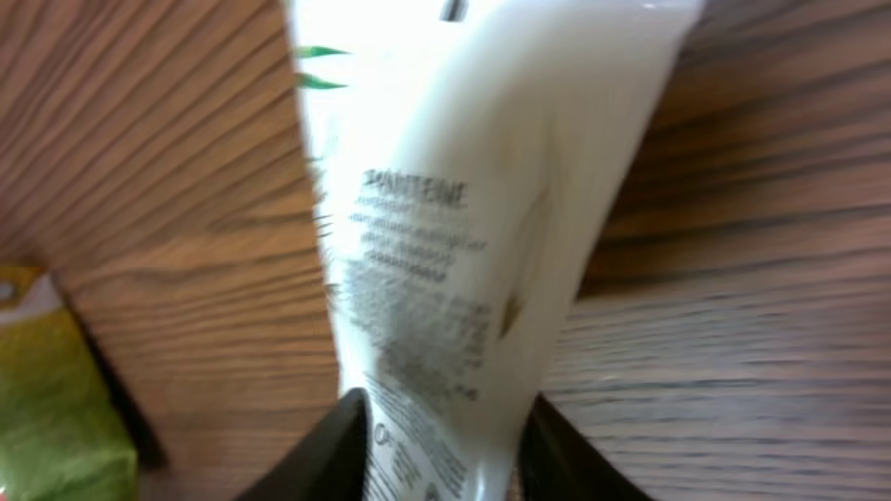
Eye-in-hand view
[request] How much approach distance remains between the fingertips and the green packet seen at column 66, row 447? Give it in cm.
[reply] 6.1 cm.
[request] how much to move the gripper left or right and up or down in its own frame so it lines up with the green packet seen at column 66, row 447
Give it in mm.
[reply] 155 mm to the left and 80 mm down.
